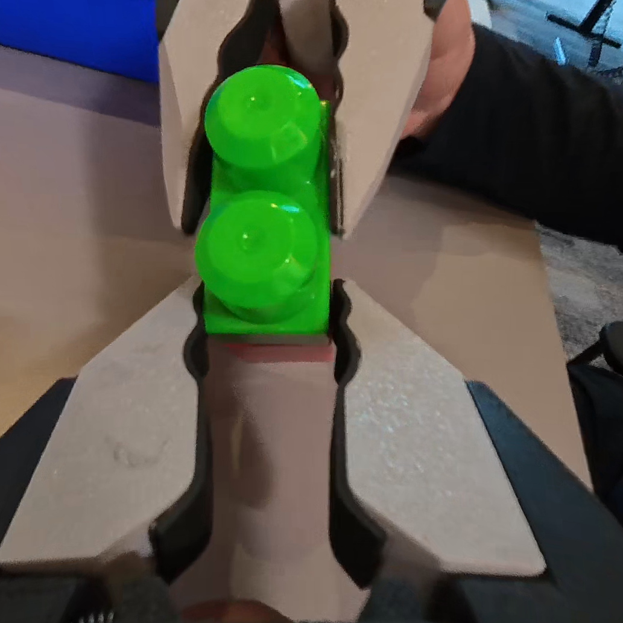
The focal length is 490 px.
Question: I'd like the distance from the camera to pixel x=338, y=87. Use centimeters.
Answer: 13.0 cm

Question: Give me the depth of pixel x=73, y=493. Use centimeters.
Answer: 6.8 cm

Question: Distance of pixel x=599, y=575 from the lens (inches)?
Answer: 2.5 in

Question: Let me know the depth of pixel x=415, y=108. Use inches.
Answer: 9.3 in

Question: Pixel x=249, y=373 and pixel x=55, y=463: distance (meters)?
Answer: 0.128 m

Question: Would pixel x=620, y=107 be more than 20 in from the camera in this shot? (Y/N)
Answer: N

